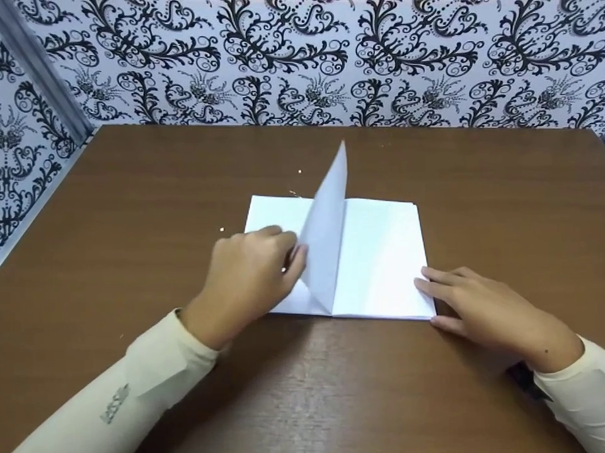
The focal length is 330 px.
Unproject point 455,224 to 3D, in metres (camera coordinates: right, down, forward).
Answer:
(0.294, -0.004, 0.612)

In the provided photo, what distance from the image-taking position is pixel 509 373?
392 mm

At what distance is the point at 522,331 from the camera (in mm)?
324

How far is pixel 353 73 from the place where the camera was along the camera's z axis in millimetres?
625

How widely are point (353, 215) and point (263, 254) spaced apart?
0.823 feet

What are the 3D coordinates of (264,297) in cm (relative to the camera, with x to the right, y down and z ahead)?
(-3.8, 7.1, 33.4)

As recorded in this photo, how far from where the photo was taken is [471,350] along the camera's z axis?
0.414m

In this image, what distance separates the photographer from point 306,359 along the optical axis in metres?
0.432

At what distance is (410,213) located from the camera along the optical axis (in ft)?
1.808

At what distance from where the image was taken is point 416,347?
16.64 inches

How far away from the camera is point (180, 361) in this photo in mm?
295

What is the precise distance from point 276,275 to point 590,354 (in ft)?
1.020

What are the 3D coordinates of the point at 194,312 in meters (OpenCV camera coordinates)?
(-0.102, 0.082, 0.322)

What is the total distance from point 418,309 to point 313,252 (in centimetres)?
17.1

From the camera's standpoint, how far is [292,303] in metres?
0.456
